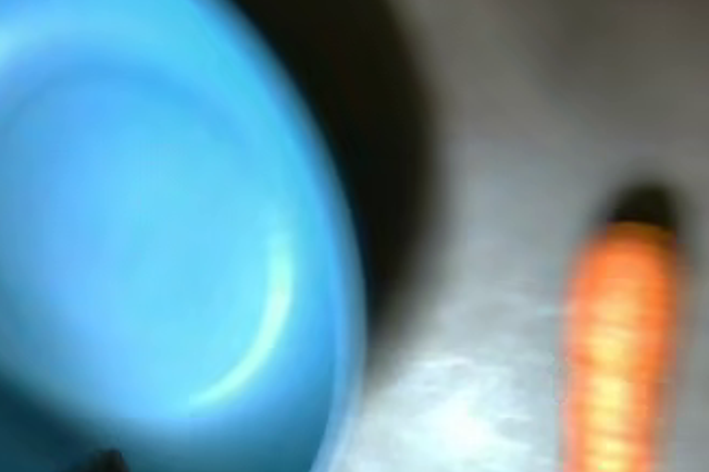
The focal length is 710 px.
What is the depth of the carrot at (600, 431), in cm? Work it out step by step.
Physical size ≈ 2.5 cm
Opposite edges: (566, 428), (657, 437)
Apparent size = √((657 - 566)² + (437 - 428)²) = 91 px
Distance from the camera = focal length × physical size / apparent size = 710 × 2.5 / 91 = 19.5 cm
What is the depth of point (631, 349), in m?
0.182
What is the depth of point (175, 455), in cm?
24.7
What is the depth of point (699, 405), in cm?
20.6
